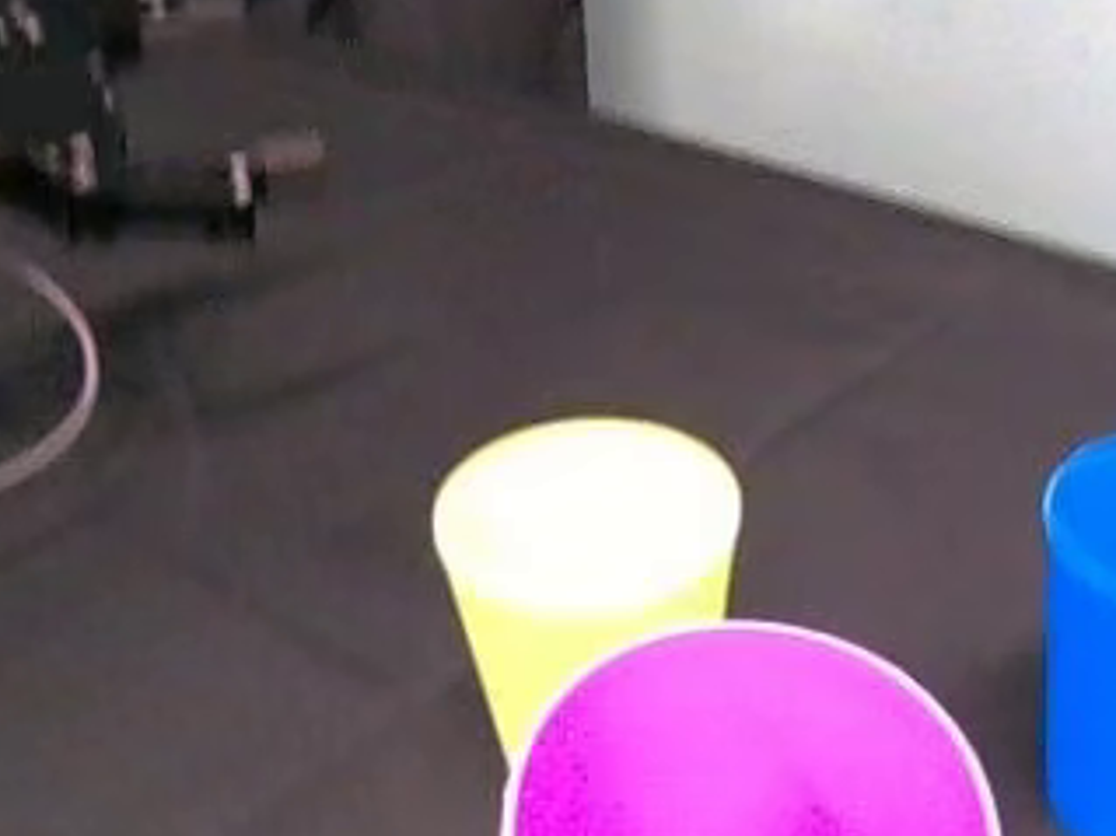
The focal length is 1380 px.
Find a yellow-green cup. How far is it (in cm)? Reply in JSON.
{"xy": [585, 533], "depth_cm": 31.8}
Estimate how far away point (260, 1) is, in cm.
89.3
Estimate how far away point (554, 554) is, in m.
0.317
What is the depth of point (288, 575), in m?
0.409
